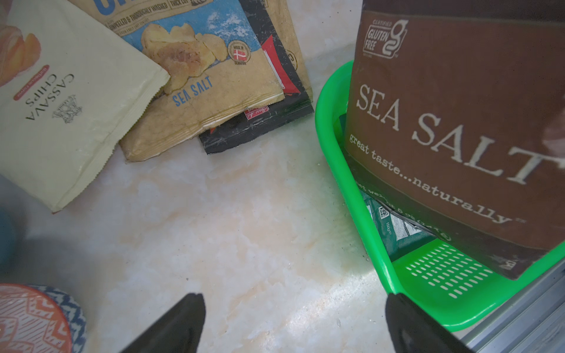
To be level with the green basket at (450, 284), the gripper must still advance 8.4 cm.
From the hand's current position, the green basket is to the right.
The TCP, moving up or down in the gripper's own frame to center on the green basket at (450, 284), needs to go 9.7 cm down.
